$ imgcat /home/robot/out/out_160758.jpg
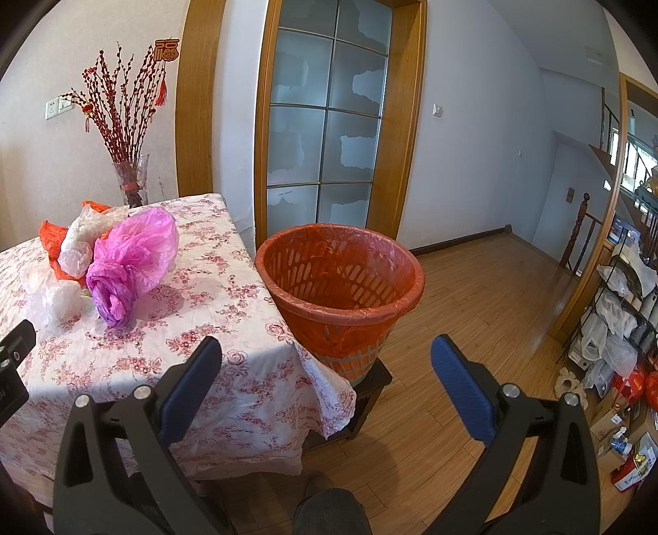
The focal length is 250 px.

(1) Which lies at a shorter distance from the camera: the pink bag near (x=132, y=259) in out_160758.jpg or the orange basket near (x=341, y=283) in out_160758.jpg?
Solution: pink bag
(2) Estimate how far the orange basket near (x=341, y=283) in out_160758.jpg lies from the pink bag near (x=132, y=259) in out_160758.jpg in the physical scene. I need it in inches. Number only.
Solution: 17.4
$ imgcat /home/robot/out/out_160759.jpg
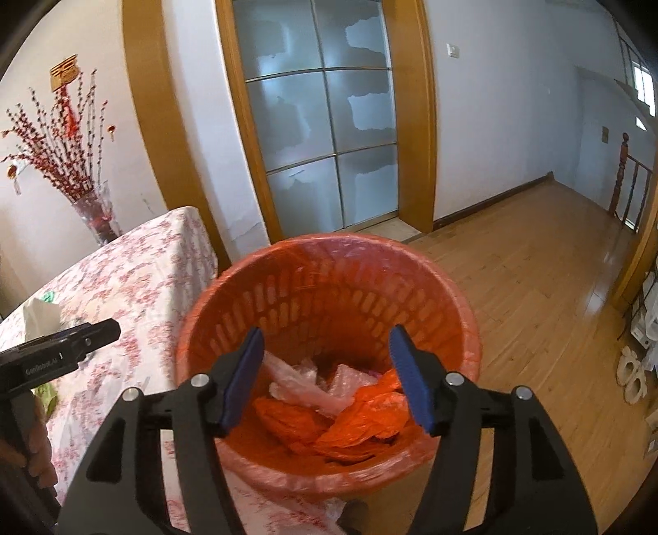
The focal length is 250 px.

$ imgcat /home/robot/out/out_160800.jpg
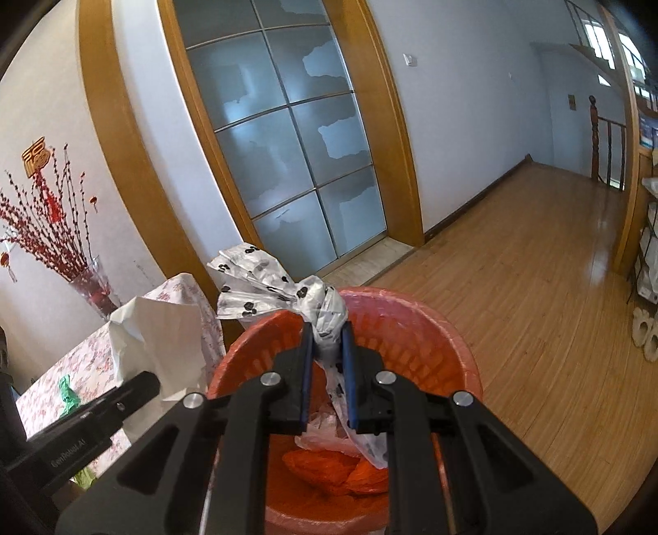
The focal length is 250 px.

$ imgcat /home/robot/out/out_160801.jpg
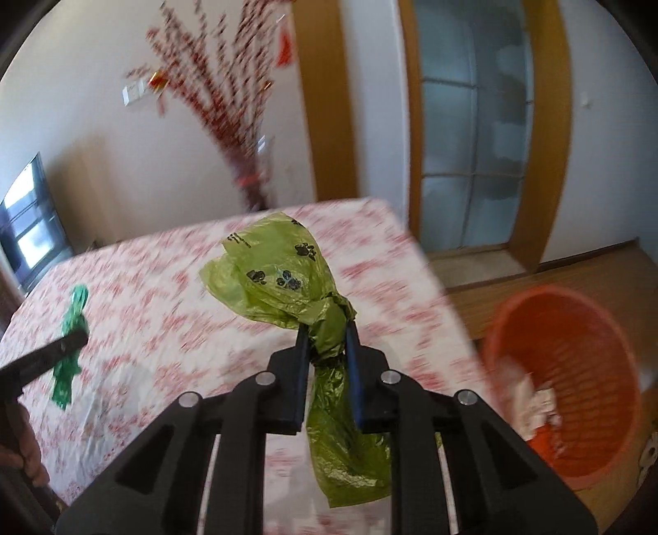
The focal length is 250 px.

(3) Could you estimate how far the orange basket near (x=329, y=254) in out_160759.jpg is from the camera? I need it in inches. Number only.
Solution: 12.8
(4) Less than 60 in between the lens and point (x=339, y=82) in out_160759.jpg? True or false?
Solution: True.
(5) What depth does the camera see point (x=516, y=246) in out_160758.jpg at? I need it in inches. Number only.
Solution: 109.5
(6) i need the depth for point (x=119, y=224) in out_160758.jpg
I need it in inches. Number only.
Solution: 9.8
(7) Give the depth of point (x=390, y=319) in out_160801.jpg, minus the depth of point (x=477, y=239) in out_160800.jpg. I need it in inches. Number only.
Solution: -50.0
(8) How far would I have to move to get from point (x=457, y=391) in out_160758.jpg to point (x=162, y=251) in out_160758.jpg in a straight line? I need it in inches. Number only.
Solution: 11.8
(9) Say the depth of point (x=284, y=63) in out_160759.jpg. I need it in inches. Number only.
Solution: 37.0
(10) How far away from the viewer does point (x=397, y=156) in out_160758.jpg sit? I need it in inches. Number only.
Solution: 61.0
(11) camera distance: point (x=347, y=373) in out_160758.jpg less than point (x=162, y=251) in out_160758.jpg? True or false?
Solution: False.
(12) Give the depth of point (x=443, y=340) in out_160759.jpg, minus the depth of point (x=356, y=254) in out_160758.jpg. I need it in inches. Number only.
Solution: -12.7
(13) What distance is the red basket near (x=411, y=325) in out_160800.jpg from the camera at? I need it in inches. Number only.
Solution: 11.0
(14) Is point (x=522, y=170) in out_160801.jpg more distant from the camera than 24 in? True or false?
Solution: True.
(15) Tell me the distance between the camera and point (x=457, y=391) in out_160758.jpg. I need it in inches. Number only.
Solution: 3.2
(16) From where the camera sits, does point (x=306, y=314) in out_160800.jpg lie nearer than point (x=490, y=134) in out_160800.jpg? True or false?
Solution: True.
